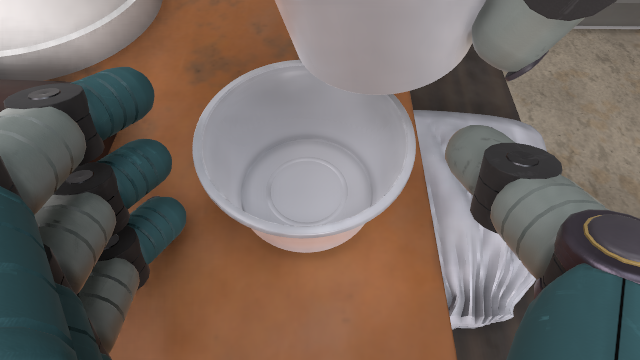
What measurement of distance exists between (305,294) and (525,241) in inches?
4.78

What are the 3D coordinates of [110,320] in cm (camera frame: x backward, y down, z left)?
(-15.5, 5.7, 8.5)

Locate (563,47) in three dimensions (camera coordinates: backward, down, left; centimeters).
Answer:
(-147.5, -51.0, -93.8)

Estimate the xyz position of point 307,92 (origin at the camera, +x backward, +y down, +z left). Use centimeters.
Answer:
(-24.8, -5.7, 0.8)

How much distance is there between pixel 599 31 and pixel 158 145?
1.885 m

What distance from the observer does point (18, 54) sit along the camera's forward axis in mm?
286

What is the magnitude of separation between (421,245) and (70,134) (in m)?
0.189

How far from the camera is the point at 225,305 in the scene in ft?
0.703

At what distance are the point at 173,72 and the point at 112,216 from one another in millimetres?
189

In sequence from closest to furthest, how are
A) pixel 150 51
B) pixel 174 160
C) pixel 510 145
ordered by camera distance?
pixel 510 145 < pixel 174 160 < pixel 150 51

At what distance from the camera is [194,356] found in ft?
0.656

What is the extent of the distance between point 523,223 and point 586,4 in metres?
0.075

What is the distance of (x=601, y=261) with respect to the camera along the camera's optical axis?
112 millimetres

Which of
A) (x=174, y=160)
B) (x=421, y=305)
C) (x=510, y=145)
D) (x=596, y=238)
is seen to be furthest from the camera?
(x=174, y=160)

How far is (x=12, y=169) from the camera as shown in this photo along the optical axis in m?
0.109

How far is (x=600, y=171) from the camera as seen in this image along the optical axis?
1.164 m

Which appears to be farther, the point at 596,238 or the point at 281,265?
the point at 281,265

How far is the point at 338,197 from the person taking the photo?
251 mm

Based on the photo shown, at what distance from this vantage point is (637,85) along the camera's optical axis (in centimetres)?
136.6

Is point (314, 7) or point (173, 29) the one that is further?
point (173, 29)

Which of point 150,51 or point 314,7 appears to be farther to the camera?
point 150,51

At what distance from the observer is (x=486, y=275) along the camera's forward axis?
0.484 m

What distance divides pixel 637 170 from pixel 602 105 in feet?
0.881
